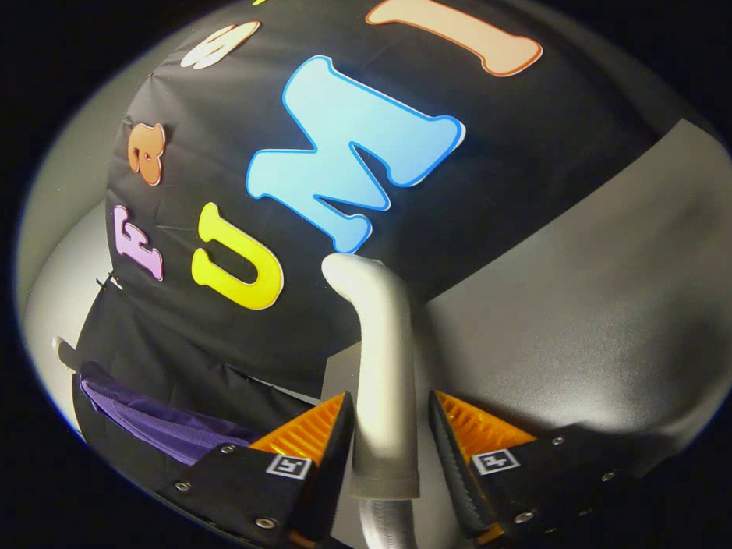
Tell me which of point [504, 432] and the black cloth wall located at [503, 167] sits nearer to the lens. point [504, 432]
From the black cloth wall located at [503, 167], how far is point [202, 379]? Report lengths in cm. about 129.1 centimeters
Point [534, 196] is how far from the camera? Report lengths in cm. about 33.3 centimeters
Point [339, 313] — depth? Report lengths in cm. about 60.6 centimeters
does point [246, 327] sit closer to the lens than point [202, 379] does yes
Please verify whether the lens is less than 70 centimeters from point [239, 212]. yes
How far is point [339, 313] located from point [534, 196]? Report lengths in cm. about 50.1 centimeters
